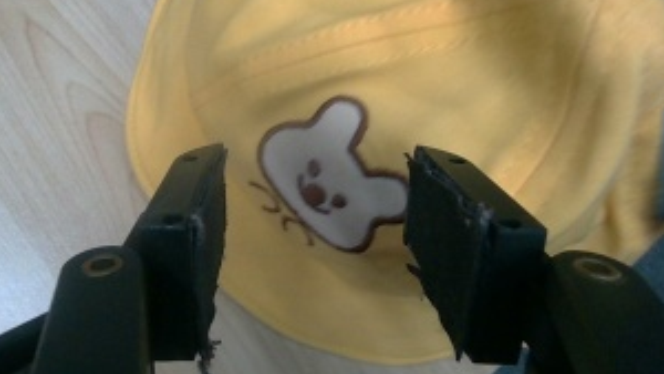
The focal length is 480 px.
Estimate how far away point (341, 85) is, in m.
0.133
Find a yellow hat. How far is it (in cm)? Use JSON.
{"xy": [375, 25], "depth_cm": 13.1}
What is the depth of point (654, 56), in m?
0.112
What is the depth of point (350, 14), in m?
0.133
